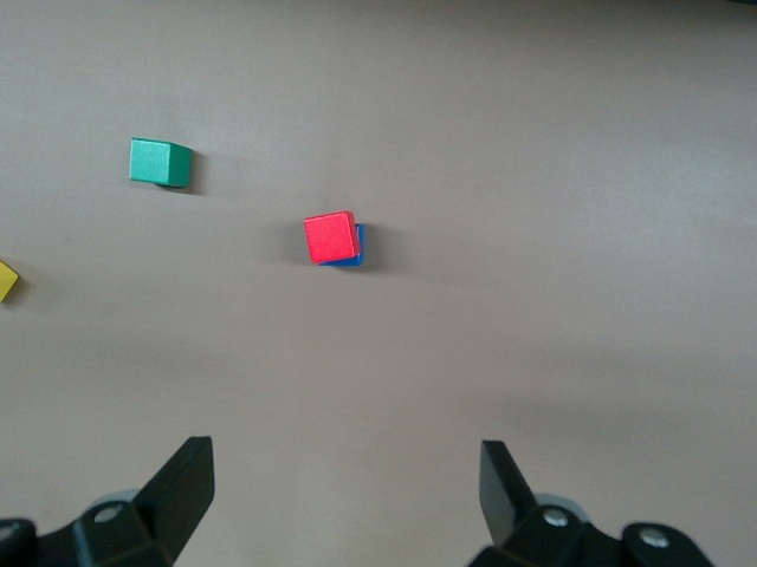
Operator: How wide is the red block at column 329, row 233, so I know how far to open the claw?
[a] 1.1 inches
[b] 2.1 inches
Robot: b
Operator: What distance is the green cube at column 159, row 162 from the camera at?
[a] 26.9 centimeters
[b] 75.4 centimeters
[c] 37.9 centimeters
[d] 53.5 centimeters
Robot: d
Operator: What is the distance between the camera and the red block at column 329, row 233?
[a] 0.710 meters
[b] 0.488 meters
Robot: b
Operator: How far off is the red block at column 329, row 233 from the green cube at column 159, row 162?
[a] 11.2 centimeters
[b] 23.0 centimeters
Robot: b
